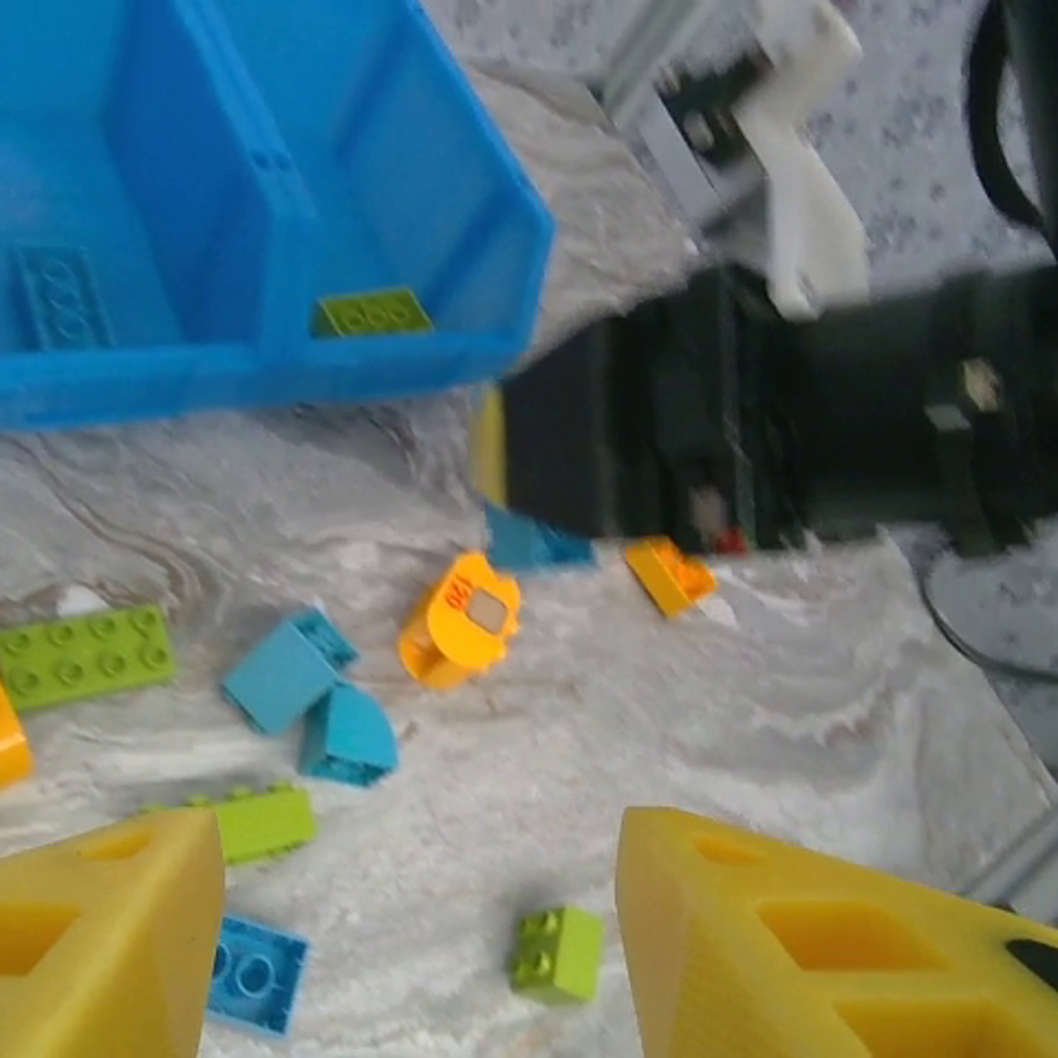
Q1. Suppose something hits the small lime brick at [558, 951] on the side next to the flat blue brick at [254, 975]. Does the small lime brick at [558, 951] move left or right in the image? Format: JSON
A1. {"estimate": "right"}

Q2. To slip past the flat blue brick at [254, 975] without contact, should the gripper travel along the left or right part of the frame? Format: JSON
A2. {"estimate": "right"}

